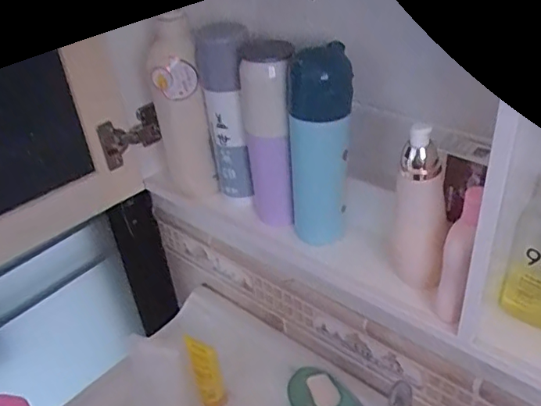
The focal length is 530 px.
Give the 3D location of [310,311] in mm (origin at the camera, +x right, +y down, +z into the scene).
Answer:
(57, 153, 752)

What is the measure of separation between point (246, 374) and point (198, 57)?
0.51m

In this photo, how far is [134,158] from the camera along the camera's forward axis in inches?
25.89

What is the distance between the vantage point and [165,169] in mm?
678

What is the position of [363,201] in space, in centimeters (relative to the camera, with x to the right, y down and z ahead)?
(9.4, -0.1, 54.0)

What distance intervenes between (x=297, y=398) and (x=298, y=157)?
37.5 cm

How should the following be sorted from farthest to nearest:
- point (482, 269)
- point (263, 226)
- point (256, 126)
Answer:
point (263, 226) → point (256, 126) → point (482, 269)

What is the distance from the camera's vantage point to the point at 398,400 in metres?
0.53

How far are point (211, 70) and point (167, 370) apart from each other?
41.9 centimetres

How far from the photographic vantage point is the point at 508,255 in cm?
43.2

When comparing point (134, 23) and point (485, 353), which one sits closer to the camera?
point (485, 353)

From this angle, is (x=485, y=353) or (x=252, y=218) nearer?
(x=485, y=353)

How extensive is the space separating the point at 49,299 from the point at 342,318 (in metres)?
0.47

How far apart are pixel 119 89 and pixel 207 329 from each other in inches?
19.28

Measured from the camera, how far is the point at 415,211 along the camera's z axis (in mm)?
445

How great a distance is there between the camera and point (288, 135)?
0.51 meters

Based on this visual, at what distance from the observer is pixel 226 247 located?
31.47 inches

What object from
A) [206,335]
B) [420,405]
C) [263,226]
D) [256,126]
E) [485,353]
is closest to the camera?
[485,353]

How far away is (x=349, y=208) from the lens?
0.54 meters

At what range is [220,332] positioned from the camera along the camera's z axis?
35.22 inches

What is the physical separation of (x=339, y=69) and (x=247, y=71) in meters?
0.08

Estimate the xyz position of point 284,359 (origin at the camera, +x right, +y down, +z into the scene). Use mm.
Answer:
(21, 237, 805)

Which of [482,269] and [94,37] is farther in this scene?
[94,37]
